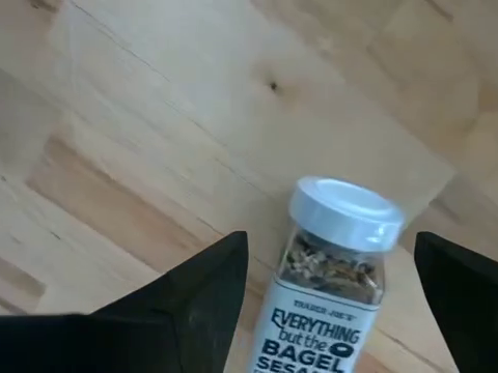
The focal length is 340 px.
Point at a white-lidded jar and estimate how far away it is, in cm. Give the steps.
Pixel: (322, 300)
Edge pixels: (276, 271), (380, 299)
Span in the image = √((380 - 276)² + (299 - 271)²) = 108 px
True span ≈ 4.1 cm
Depth = focal length × true span / span in the image = 340 × 4.1 / 108 = 12.9 cm
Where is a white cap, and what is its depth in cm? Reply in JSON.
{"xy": [338, 210], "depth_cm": 12.9}
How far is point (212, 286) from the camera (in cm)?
7.5
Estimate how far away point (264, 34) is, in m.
0.144
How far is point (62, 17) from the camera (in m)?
0.144
